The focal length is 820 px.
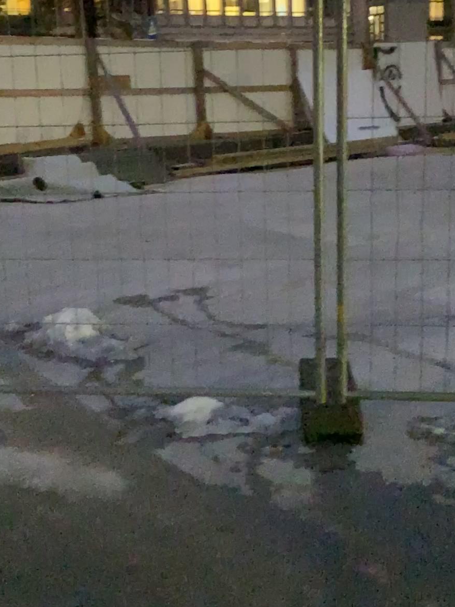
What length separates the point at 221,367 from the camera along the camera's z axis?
425 cm

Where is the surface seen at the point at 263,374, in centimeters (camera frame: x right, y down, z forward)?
(18, 36, 415)

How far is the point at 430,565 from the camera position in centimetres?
262

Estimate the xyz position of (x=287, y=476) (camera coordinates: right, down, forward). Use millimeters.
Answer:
(227, 654, 3204)

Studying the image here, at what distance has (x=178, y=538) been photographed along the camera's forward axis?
9.24 feet

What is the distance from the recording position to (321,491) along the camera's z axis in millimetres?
3084

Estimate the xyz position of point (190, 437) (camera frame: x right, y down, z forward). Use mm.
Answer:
(-159, 563, 3548)

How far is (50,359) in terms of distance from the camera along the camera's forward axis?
4445mm

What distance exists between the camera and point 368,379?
4.15m

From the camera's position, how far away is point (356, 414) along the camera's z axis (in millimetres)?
3628

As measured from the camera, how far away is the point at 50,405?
3.90 m

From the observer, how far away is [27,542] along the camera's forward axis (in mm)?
2813
